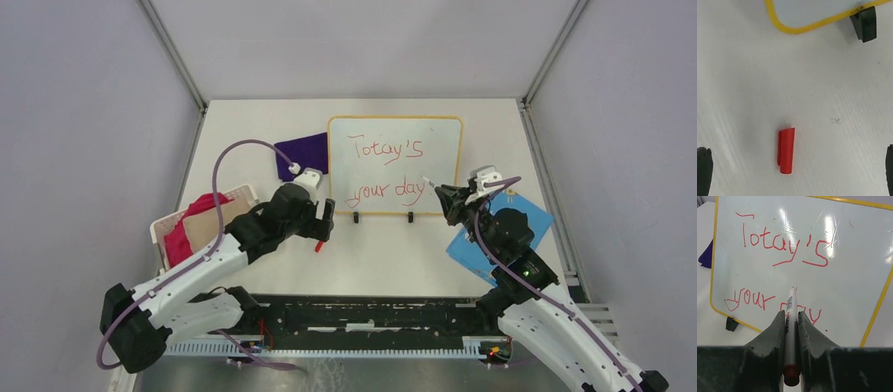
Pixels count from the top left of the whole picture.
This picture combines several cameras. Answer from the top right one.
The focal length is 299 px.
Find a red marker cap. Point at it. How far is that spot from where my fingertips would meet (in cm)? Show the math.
Where the fingertips would meet: pixel (797, 153), depth ≈ 14.9 cm
Red marker cap: pixel (785, 150), depth ≈ 26.7 cm
Forward = object depth - fingertip depth = 26.7 - 14.9 = 11.8 cm
Right of the fingertips ≈ -1.2 cm
Down from the fingertips ≈ 1.2 cm
Straight-line distance = √(forward² + right² + down²) = √(11.8² + (-1.2)² + 1.2²) = 11.9 cm
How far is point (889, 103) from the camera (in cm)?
28.3
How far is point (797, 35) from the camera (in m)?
0.27
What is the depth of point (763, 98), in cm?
27.0
